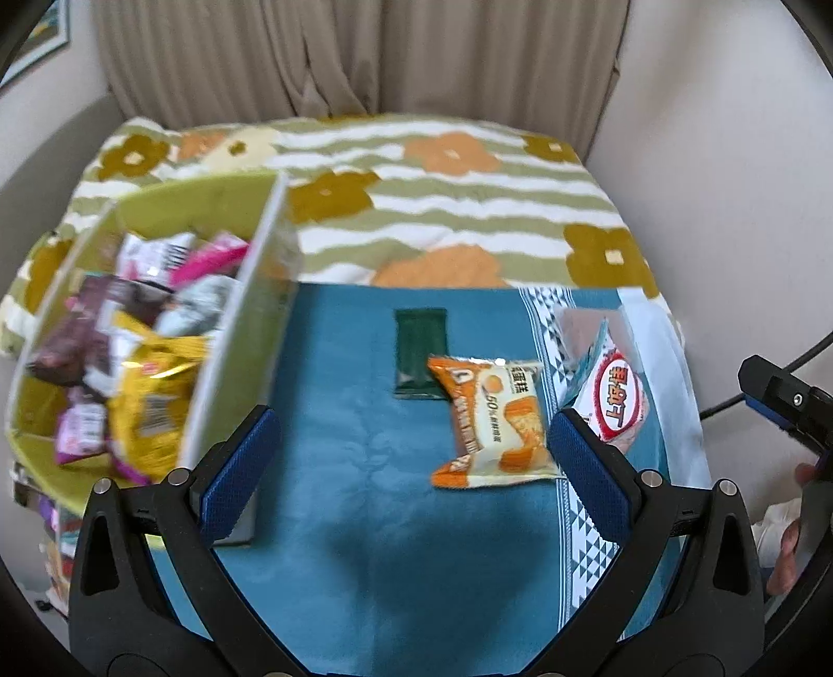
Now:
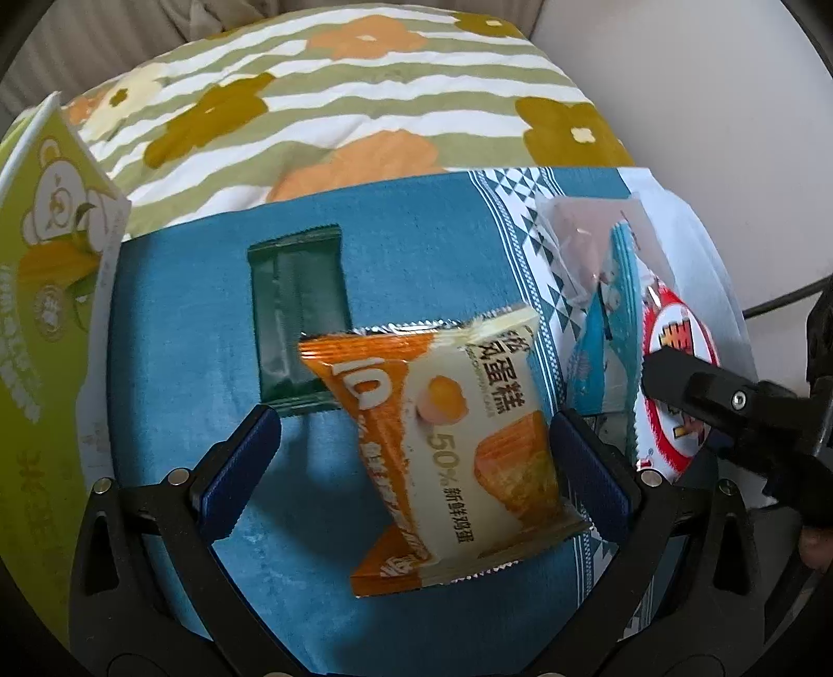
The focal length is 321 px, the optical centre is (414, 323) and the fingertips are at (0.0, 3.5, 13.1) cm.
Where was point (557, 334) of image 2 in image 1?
[557, 383]
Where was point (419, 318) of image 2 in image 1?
[484, 360]
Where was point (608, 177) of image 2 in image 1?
[609, 294]
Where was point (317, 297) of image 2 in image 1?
[434, 342]
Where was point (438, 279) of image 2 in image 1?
[495, 344]
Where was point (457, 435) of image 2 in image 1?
[498, 398]
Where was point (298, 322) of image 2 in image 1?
[422, 352]
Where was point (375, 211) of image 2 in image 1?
[466, 306]
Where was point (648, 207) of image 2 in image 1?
[632, 315]
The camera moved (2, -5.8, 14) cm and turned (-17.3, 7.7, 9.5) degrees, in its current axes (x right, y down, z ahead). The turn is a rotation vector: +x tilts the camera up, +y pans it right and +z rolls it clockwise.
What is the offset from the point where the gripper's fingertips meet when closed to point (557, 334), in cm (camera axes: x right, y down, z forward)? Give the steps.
Same point in image 1: (557, 383)
Lens distortion: small
Without the rotation = (557, 383) rotated by (17.3, -7.7, -9.5) degrees = (507, 265)
Parallax in y = 265 - 334 = -69 px
Pixels from centre = 265 - 323 = -58 px
Depth = (focal length * move down - pixels from centre * move ahead) / parallax = (321 * (-5.8) - (-58) * 14) / (-69) = (-1861.8 - (-812)) / (-69) = -1049.8 / (-69) = 15.2 cm
Right of the camera ≈ 7.3 cm
Down from the camera ≈ 0.5 cm
Offset = (right, down, depth) - fingertips = (7.3, 0.5, 15.2) - (0.0, 3.5, 13.1) = (7.3, -3.0, 2.1) cm
Between the fingers? no
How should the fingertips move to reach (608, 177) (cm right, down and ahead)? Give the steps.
Same point in image 1: (609, 294)
Lens distortion: too large to triangulate
Depth by eye ≈ 21.1 cm
Right of the camera ≈ 16.1 cm
Down from the camera ≈ -12.2 cm
Offset = (right, down, depth) - fingertips = (16.1, -12.2, 21.1) - (0.0, 3.5, 13.1) = (16.1, -15.7, 8.0) cm
Between the fingers? no
